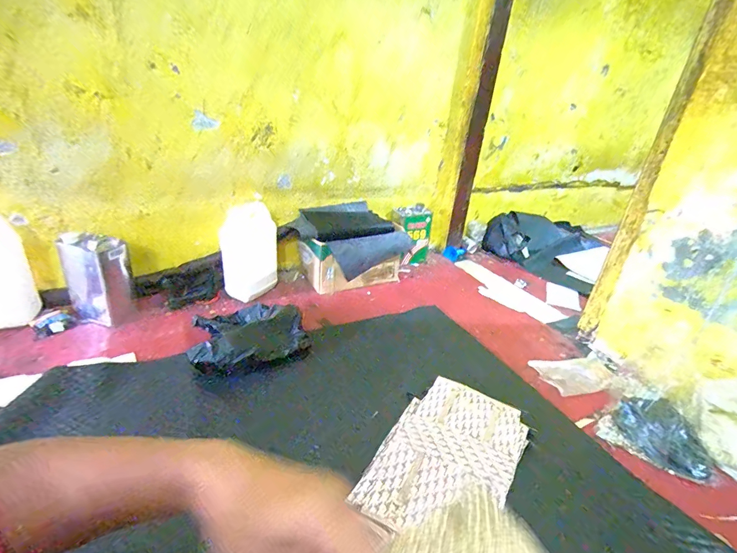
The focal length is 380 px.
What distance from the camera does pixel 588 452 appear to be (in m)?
0.918

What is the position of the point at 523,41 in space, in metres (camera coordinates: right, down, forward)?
(0.728, -1.104, 1.775)

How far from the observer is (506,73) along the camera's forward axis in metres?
1.816

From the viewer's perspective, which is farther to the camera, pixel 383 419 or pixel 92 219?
pixel 92 219

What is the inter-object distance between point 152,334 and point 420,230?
1207 millimetres

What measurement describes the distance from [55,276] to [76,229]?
0.186m

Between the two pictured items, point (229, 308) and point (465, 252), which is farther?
point (465, 252)

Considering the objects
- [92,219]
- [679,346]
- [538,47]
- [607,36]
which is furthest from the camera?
[607,36]

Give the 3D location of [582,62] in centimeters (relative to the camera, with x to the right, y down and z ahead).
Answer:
(117.5, -117.2, 207.1)

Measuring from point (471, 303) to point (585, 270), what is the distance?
927 mm

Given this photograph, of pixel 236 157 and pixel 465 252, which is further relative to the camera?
pixel 465 252

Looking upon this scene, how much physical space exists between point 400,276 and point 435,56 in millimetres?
981

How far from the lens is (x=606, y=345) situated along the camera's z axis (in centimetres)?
127.3

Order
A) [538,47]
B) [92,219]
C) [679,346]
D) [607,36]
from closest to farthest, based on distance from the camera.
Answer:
[679,346] < [92,219] < [538,47] < [607,36]

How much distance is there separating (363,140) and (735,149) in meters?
1.173

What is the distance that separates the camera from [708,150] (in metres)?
0.988

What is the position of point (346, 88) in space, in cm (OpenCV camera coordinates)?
(-8.7, -75.2, 150.8)

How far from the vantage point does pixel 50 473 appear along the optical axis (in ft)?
0.971

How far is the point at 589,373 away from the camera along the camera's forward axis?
3.891ft

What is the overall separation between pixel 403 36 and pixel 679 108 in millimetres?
1050

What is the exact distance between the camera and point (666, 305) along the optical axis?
3.646 ft

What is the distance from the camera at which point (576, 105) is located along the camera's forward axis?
87.17 inches

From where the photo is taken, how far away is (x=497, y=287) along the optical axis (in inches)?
70.93
